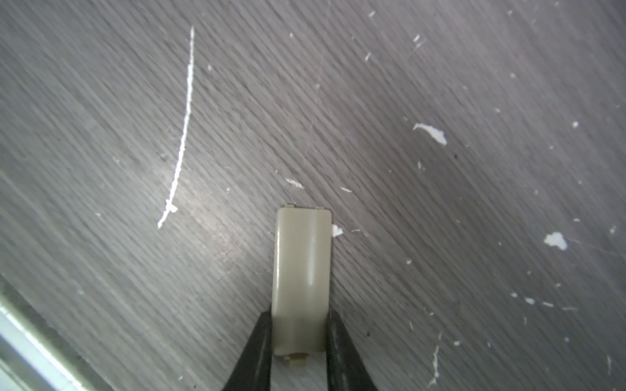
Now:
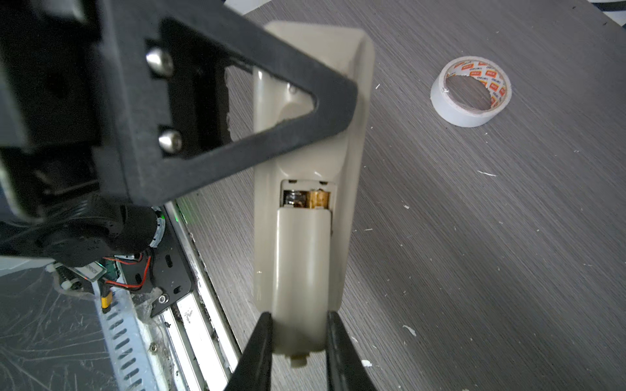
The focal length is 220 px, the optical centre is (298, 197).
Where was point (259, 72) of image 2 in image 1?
moved
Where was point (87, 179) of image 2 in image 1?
moved
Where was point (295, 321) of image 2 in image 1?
moved
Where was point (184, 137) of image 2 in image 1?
moved
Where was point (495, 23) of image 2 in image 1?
out of view
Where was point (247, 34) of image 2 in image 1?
moved
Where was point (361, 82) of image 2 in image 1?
moved
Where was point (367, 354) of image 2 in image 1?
moved
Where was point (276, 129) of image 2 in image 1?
moved
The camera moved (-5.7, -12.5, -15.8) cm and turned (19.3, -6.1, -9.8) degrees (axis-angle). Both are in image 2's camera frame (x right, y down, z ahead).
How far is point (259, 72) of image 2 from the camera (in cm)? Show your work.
Same point in image 1: it moved, so can't triangulate
Estimated depth ≈ 8.4 cm
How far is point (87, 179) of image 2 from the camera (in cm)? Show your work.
Same point in image 1: it moved, so can't triangulate
Estimated depth ≈ 7.2 cm
